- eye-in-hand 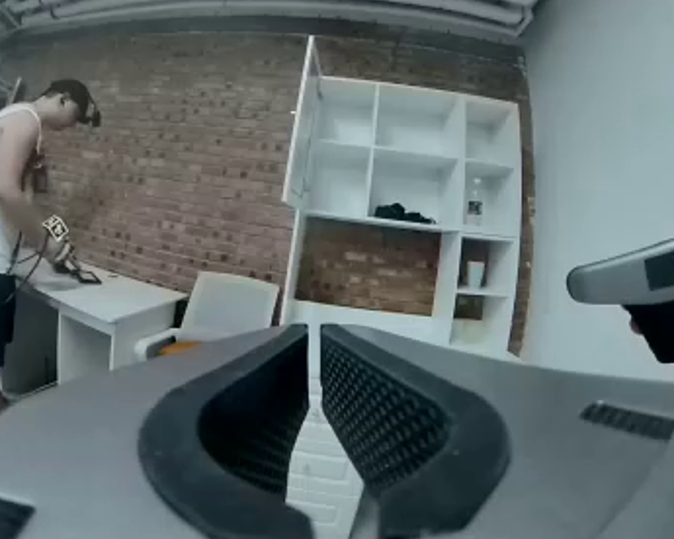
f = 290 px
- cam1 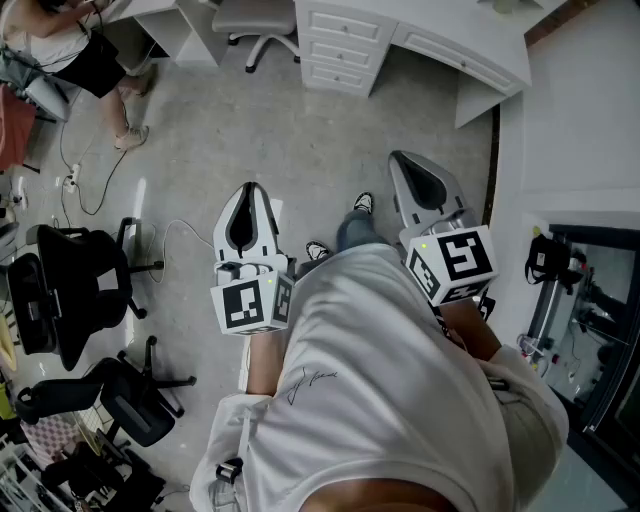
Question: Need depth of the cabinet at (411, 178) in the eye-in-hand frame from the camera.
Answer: 145 centimetres

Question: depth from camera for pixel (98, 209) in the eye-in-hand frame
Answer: 149 centimetres

